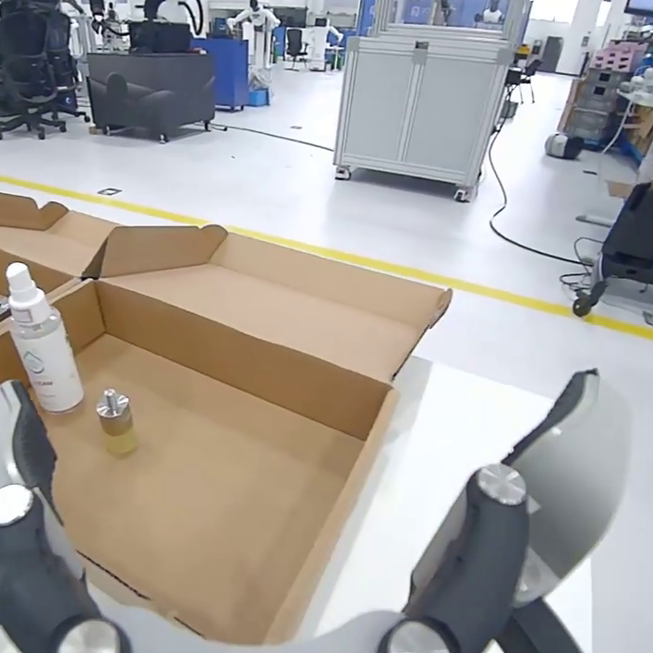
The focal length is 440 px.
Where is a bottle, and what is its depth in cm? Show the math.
Position in the image: (37, 345)
Edges: (16, 347), (65, 327)
Apparent span = √((65 − 16)² + (347 − 327)²) = 53 px
Physical span ≈ 4.0 cm
Depth = focal length × physical span / apparent span = 440 × 4.0 / 53 = 33.2 cm
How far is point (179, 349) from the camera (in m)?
0.448
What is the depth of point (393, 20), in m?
2.647
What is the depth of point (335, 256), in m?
2.132
